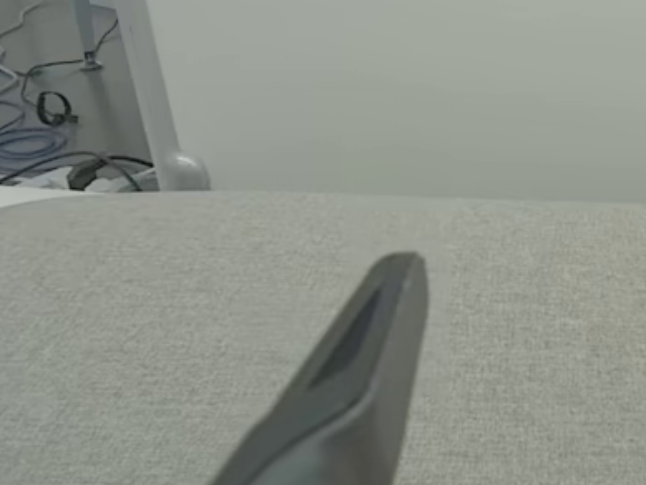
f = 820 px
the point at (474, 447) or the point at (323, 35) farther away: the point at (323, 35)
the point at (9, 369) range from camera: 15 inches
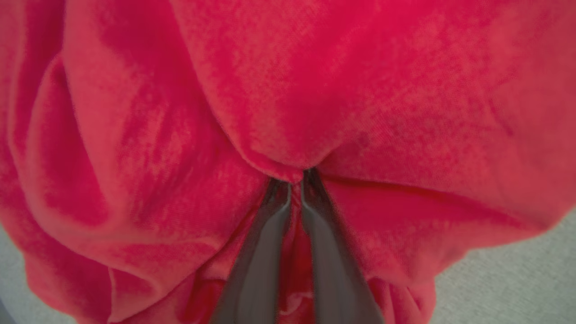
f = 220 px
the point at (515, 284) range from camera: 4 inches
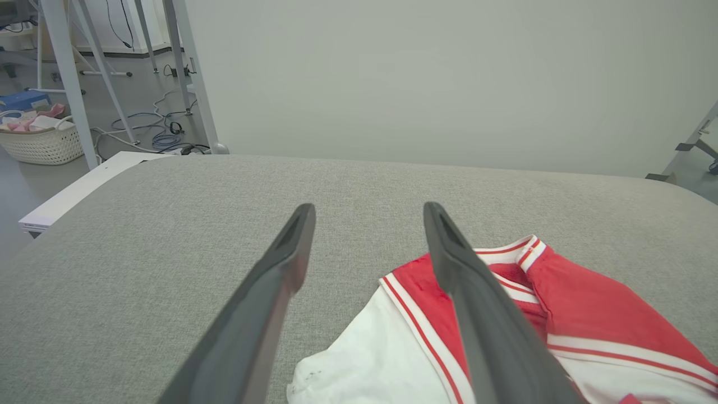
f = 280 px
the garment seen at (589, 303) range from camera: 9 inches
